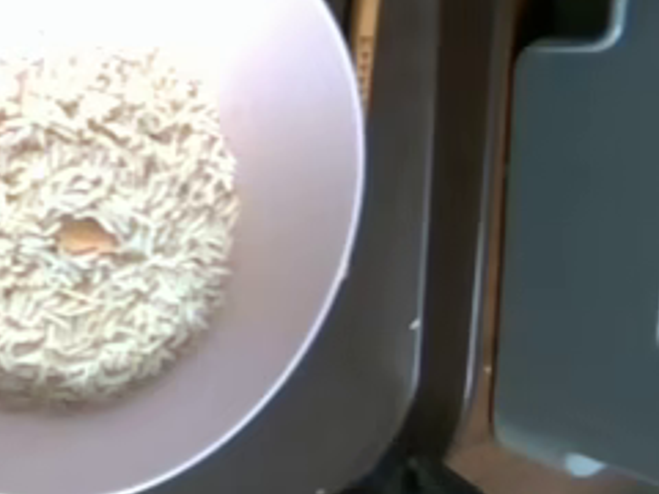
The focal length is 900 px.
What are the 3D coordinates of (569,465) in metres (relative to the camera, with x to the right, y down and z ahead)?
(0.086, 0.081, 0.364)

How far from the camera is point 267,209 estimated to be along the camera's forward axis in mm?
216

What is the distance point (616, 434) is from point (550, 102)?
4.60 inches

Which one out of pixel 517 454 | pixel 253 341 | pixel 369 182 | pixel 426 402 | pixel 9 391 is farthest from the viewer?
pixel 517 454

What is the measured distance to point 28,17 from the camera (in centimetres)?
17.6

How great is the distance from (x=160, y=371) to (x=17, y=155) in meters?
0.062

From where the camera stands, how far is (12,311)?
189 millimetres

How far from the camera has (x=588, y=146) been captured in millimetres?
311

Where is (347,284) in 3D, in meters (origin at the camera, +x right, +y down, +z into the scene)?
(0.004, 0.011, 0.288)

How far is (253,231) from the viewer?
0.714ft

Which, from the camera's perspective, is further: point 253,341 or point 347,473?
point 347,473

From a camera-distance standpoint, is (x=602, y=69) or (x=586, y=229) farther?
(x=586, y=229)

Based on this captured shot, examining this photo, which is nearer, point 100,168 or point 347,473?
point 100,168

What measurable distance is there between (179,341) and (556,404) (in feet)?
0.598

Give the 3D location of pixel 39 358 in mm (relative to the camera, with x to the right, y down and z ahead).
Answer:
(-65, 25, 194)

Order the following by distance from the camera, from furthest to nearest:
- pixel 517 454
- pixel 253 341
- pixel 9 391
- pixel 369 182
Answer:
pixel 517 454 > pixel 369 182 > pixel 253 341 > pixel 9 391

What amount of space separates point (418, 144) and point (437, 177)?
1.6cm

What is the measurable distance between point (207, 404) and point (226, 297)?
0.027 m

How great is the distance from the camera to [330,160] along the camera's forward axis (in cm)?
20.7

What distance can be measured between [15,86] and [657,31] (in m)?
0.193

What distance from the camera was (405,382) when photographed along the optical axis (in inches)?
12.71

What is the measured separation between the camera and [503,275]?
0.348m

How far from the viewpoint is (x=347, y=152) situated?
205 mm
